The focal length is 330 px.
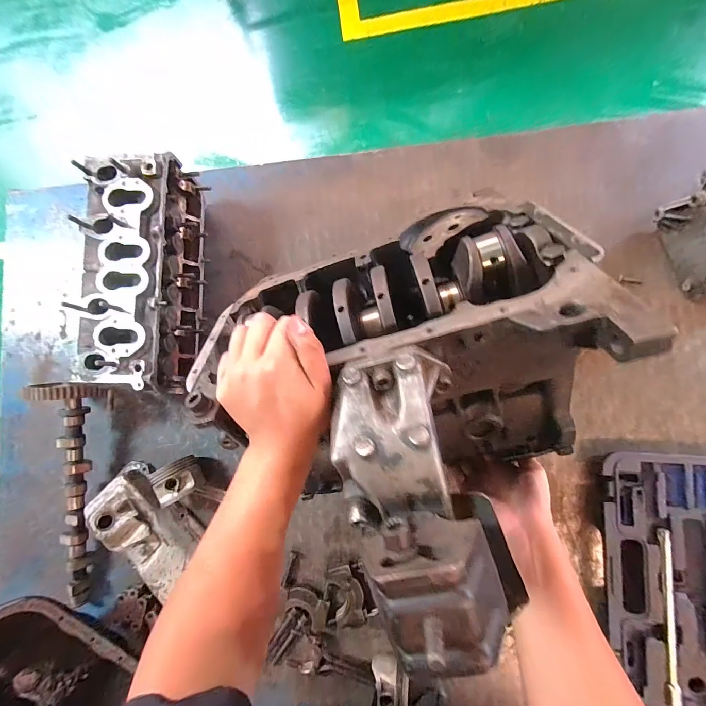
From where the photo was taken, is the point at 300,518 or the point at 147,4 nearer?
the point at 300,518

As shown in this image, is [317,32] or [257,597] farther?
[317,32]

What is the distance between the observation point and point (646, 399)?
60.6 centimetres

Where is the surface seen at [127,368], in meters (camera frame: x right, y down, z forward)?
(-0.357, 0.026, 0.496)

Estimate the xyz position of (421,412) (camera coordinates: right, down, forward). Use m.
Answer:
(0.049, 0.044, 0.242)

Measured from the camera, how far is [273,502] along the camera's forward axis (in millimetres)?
272

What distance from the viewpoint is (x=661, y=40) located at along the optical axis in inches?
50.41

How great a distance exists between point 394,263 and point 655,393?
0.545 metres

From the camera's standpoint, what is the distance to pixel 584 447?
59.7 centimetres

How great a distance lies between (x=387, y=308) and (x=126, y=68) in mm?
2265

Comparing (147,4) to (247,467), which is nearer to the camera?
(247,467)

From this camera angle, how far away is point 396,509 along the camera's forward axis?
0.802ft

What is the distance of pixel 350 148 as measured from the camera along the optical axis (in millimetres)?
1420

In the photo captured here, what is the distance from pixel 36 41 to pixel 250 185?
6.905 ft

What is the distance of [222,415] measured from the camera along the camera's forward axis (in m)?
0.296

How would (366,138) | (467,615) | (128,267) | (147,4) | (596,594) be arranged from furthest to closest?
(147,4) → (366,138) → (596,594) → (128,267) → (467,615)

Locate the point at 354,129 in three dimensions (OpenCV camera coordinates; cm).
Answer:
(-0.2, -93.2, 140.3)

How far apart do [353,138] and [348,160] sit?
89.4cm

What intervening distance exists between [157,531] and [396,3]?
8.744 ft

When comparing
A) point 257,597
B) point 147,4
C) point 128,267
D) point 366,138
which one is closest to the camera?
point 257,597

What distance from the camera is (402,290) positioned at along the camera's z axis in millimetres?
435

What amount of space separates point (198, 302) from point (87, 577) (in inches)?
22.96

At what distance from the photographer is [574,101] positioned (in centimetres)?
139.5
